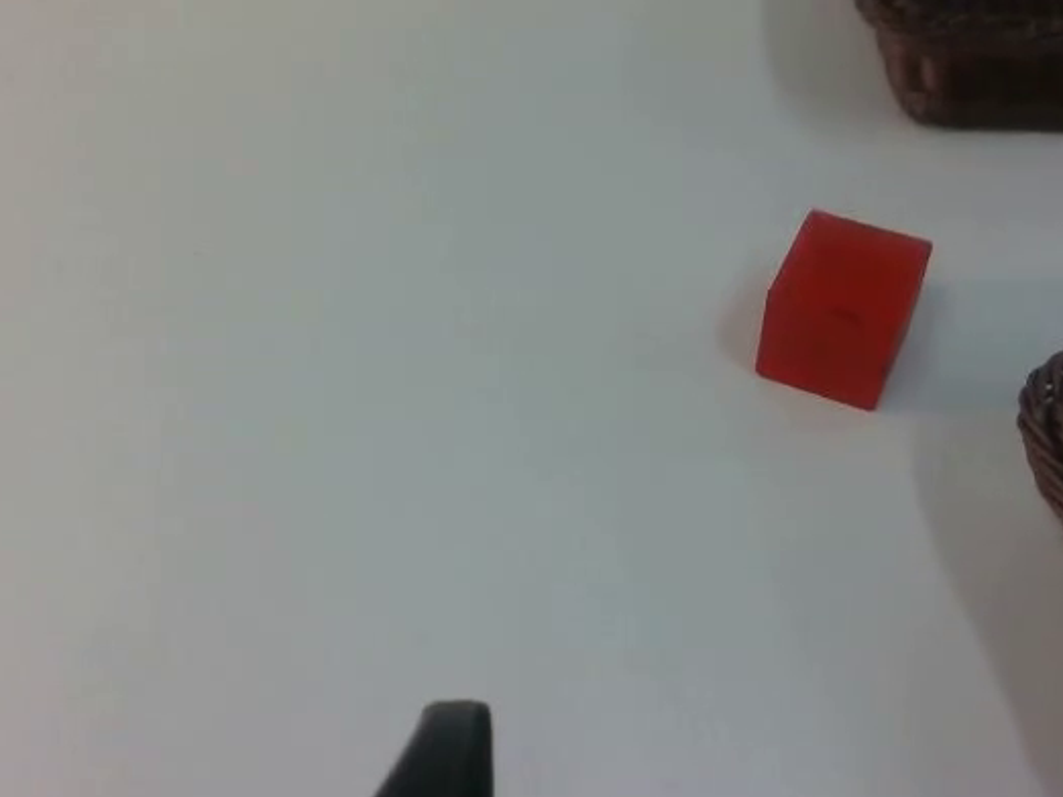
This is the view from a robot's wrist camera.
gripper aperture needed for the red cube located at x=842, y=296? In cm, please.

5.0 centimeters

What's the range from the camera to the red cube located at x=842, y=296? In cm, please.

45.9 centimeters

